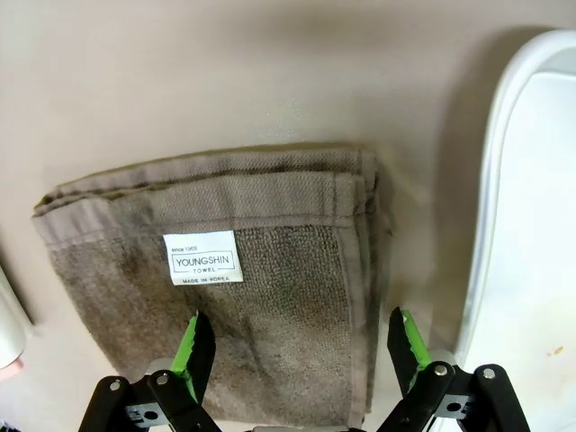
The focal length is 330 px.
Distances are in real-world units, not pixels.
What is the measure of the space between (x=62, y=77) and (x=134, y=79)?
0.042 meters

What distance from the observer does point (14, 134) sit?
12.8cm

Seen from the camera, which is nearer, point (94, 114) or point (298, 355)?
point (94, 114)

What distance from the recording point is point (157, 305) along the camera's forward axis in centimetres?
14.9

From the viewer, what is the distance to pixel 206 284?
136 millimetres

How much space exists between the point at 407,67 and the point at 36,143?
0.174m

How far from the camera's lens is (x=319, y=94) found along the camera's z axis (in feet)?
0.367

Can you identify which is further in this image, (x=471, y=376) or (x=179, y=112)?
(x=179, y=112)

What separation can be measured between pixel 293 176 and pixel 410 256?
6.5 centimetres

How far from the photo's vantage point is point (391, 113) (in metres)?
0.112

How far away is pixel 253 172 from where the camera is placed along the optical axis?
0.381 feet

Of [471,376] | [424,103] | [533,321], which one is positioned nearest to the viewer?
[471,376]

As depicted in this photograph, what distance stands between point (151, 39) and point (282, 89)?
0.186 ft

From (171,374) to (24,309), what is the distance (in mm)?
191

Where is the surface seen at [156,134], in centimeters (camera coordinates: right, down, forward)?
(-5.4, -3.6, 12.4)

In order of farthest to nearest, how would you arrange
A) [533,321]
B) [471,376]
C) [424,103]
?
[533,321] > [424,103] > [471,376]

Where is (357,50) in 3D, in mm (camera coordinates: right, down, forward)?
(25, -61, 104)

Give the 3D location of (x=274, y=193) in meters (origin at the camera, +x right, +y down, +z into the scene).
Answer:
(-0.004, -0.010, 0.113)

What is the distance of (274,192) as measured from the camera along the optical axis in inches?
4.44

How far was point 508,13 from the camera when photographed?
87mm

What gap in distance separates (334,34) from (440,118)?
5.0cm

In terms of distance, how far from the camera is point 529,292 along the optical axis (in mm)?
135

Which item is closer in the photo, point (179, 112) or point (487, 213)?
point (487, 213)
